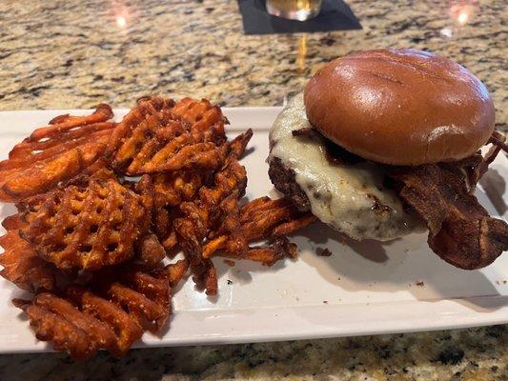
Query: Depth to the sweet potato waffle fry seen at (101, 310), please.
Result: It's roughly 34.5cm from the lens.
Query: is the melted white cheese seen at (339, 183) further away than 21cm from cam
Result: Yes.
Query: From this vantage point, how far off is the toasted brioche bun top seen at (401, 107)?
Result: Maybe 36.4cm.
Query: Find the distance between pixel (471, 210) and the camera.
Result: 38.1cm or so.
